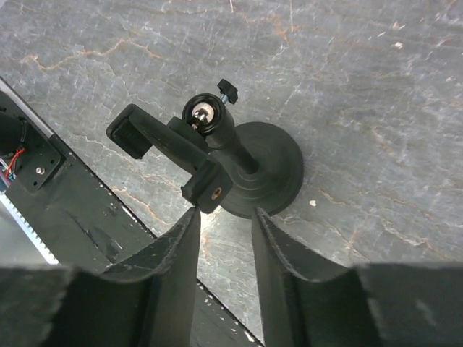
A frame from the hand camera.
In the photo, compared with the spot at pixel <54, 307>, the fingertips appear higher.
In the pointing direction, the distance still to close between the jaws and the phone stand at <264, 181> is 11.6 centimeters.
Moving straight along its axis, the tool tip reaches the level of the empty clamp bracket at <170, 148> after 3.3 centimeters.
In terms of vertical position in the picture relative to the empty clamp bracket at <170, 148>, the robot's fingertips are further down.
